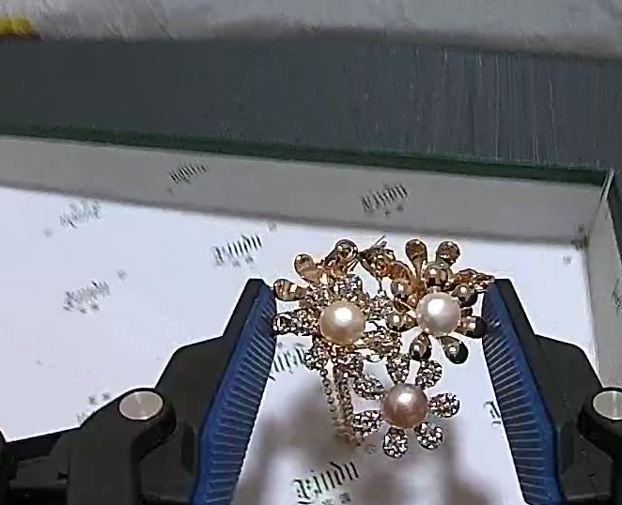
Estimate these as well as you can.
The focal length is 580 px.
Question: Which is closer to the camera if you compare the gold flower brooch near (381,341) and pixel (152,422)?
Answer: pixel (152,422)

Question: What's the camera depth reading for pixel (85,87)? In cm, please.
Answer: 32.9

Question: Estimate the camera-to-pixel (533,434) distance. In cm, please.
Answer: 7.8

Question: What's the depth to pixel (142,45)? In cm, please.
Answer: 36.0

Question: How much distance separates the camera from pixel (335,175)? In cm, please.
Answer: 19.8

